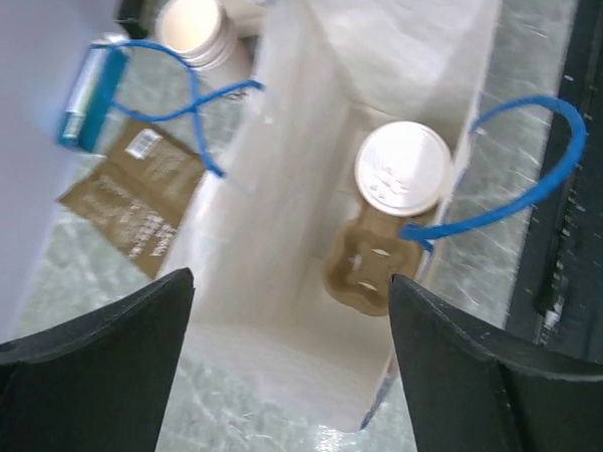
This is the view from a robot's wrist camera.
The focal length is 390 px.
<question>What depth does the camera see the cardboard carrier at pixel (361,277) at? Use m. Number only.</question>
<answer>0.495</answer>
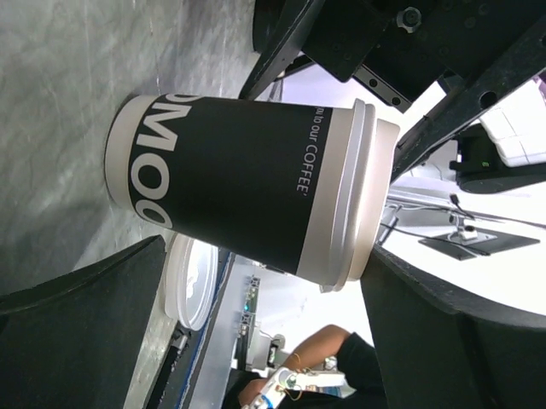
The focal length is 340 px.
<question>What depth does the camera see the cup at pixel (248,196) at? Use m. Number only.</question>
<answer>0.128</answer>
